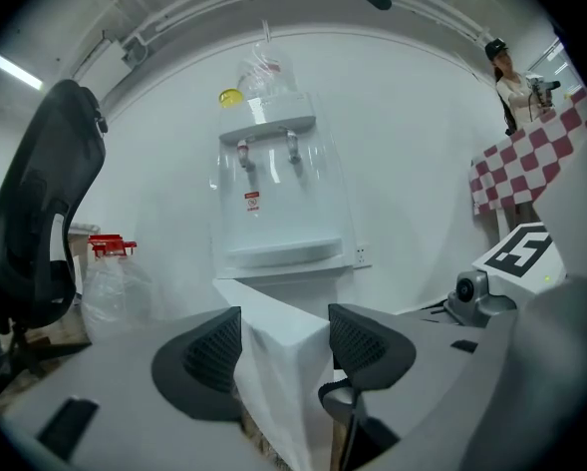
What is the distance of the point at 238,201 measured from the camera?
0.33m

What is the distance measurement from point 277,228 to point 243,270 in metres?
0.11

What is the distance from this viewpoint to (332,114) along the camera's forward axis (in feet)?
1.95

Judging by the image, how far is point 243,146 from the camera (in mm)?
283

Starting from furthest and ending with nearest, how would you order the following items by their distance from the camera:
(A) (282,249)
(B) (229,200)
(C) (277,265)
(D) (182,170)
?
(D) (182,170), (B) (229,200), (C) (277,265), (A) (282,249)

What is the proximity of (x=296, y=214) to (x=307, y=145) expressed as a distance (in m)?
0.17

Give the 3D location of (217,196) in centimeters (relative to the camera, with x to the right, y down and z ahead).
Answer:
(-16.8, -8.8, 30.5)

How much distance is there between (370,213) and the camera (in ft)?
1.84

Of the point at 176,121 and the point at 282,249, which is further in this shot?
the point at 176,121

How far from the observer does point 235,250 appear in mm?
279

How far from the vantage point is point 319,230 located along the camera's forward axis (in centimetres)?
31.3

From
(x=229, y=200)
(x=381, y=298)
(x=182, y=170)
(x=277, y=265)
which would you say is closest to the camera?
(x=277, y=265)

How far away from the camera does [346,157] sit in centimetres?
58.0

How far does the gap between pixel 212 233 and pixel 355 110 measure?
0.83 m

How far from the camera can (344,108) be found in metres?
0.59

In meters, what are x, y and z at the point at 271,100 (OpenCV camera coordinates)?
(-0.052, -0.345, 0.304)

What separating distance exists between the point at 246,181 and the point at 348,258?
281mm

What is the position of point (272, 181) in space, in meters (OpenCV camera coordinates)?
(-0.047, -0.125, 0.330)

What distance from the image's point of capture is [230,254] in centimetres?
28.3

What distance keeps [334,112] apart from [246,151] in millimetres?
595

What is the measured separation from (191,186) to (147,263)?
509 millimetres

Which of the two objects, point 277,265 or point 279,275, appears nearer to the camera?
point 277,265

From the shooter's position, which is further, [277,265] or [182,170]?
[182,170]
